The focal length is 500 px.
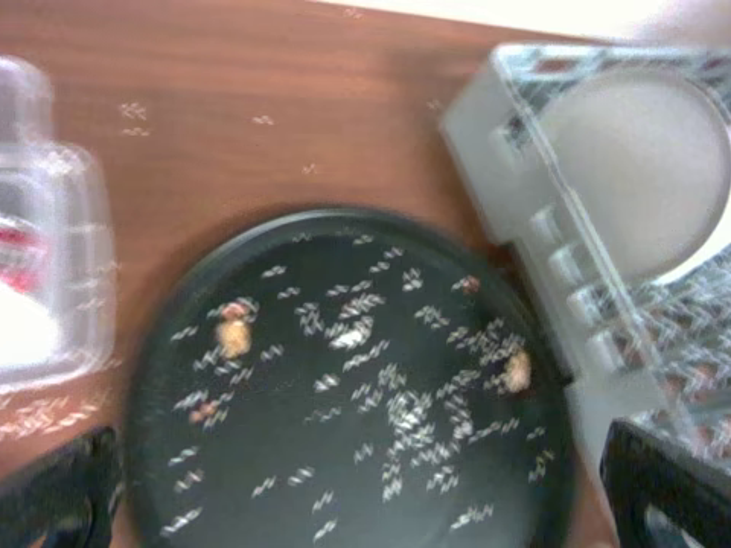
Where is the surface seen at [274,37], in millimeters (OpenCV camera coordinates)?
(-98, -255, 531)

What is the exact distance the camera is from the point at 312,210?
43.7 cm

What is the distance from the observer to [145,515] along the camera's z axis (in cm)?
31.7

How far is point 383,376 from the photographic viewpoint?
0.410m

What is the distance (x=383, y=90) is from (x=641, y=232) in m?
0.306

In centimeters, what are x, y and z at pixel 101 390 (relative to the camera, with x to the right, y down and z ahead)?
(-18.6, 8.2, 34.5)

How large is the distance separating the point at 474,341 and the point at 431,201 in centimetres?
15.1

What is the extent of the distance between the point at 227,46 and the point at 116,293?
0.933 ft

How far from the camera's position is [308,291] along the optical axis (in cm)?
41.9

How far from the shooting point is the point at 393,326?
16.97 inches

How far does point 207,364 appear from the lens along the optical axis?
37.0cm

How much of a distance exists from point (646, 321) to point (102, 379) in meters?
0.500

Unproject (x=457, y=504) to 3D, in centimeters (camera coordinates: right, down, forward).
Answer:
(7.2, 18.1, 38.5)

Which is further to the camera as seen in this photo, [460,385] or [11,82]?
[460,385]

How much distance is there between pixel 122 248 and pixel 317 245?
15.7 centimetres

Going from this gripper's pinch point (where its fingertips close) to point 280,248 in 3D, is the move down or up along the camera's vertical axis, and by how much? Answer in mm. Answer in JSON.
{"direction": "up", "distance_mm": 55}

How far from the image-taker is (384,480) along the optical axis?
1.231 ft

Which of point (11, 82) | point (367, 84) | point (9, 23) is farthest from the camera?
point (367, 84)

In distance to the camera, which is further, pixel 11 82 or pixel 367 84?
pixel 367 84

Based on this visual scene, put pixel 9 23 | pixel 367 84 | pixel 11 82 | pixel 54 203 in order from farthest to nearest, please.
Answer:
pixel 367 84 > pixel 9 23 > pixel 54 203 > pixel 11 82

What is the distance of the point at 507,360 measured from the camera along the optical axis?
17.80 inches

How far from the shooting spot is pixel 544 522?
39.9cm

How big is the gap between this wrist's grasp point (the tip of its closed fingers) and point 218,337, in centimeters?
30.7

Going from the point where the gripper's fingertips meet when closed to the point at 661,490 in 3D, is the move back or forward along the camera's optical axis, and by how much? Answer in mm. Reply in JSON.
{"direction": "back", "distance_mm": 18}

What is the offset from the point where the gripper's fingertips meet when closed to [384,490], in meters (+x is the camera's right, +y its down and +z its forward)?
(0.015, 0.130, 0.277)

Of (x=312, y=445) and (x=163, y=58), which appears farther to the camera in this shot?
(x=163, y=58)

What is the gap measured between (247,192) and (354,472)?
0.254 meters
